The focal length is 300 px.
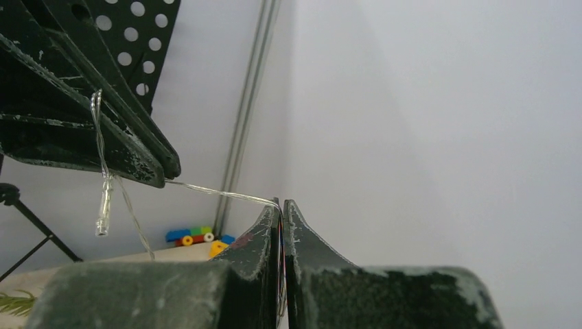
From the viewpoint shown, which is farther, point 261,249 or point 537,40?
point 537,40

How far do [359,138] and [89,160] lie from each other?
0.434m

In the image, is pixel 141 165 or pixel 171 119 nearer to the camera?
pixel 141 165

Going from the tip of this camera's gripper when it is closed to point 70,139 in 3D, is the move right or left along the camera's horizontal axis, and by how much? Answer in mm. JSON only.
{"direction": "left", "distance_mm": 98}

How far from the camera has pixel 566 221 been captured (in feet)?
0.988

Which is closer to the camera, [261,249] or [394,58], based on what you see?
[261,249]

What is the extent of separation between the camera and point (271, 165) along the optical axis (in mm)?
725

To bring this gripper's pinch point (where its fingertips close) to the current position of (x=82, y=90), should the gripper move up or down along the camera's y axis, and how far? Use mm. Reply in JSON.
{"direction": "up", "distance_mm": 51}

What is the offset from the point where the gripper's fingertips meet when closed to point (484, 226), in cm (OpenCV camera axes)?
(24.1, 5.3, 21.2)

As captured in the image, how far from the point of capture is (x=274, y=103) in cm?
70.7

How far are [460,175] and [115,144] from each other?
39.1 centimetres

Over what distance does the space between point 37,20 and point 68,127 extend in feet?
0.141

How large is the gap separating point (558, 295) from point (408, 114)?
0.887 ft

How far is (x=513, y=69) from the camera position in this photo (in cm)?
33.6

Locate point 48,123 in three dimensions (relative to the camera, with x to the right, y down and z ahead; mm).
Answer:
(-107, -19, 129)

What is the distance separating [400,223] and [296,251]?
409mm

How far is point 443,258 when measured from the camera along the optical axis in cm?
40.2

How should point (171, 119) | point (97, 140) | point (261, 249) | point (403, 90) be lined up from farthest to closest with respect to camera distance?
point (171, 119), point (403, 90), point (97, 140), point (261, 249)

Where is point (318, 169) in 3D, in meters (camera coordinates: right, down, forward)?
(0.055, 0.006, 0.594)

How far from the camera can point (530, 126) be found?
32.3 cm

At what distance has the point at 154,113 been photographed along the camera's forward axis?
0.671 metres

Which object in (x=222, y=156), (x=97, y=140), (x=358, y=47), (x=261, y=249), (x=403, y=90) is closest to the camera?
(x=261, y=249)

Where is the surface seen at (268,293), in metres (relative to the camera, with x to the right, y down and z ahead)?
(-0.004, 0.020, 0.046)

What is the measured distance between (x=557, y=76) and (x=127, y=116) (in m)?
0.398

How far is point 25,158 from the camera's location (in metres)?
0.137

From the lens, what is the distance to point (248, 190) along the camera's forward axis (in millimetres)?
817

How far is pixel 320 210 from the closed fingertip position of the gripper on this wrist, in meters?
0.455
